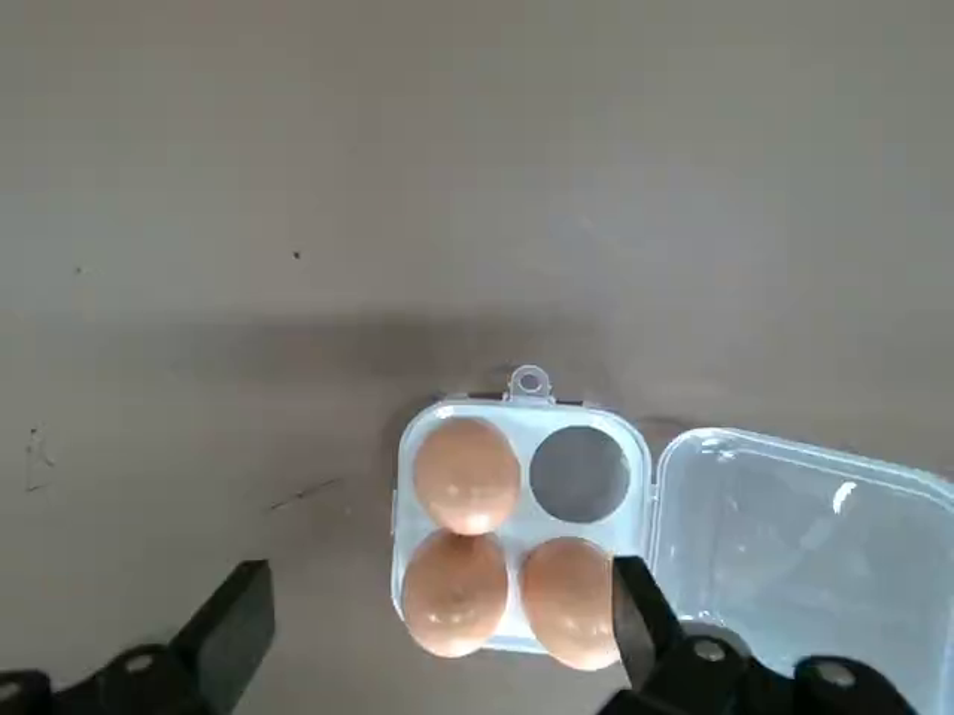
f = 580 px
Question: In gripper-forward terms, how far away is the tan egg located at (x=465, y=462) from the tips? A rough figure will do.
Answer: 7 cm

